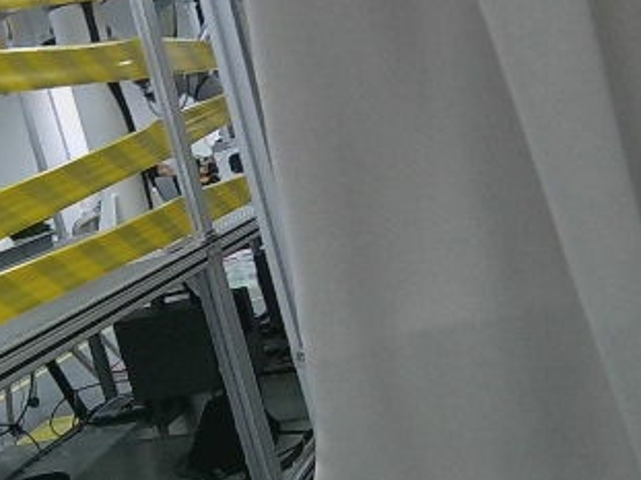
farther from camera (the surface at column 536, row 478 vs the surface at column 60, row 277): The surface at column 60, row 277.
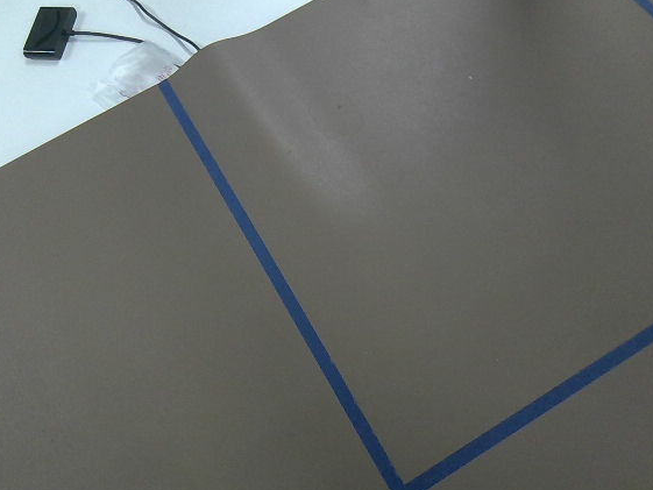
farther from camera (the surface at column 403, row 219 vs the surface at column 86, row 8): The surface at column 86, row 8.
